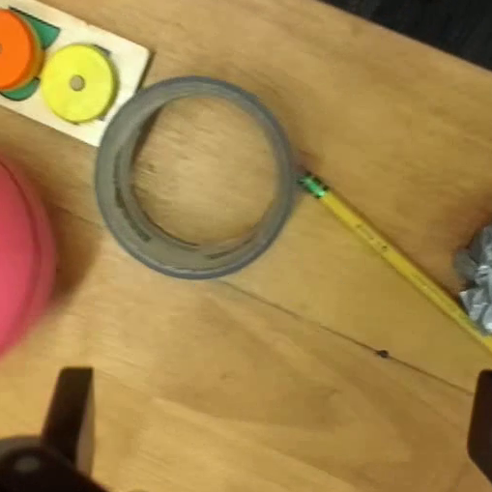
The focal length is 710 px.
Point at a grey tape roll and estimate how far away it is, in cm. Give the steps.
Pixel: (120, 175)
Opposite edges: (133, 95), (255, 258)
Size in pixels = sqrt((255 - 133)^2 + (258 - 95)^2) = 204 px
True size: about 9.1 cm
Depth = focal length * true size / size in pixels = 710 * 9.1 / 204 = 31.7 cm
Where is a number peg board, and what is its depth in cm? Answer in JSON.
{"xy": [132, 70], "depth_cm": 34.5}
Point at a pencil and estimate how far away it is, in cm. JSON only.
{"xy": [399, 262], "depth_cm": 35.1}
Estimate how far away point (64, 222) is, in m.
0.39
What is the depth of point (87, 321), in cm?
39.8
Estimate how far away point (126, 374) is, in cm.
40.2
